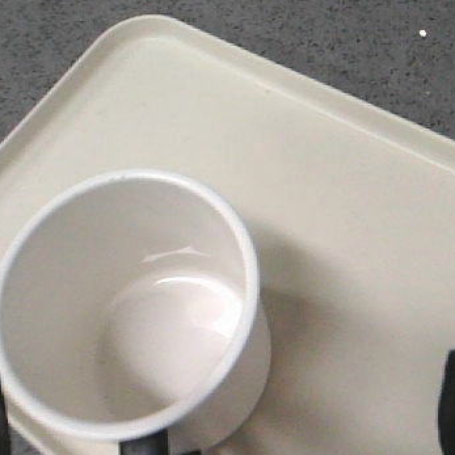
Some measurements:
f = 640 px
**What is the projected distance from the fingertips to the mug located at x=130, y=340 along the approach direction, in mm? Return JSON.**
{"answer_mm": 169}

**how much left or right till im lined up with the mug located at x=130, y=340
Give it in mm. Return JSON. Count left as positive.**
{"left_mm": 45}

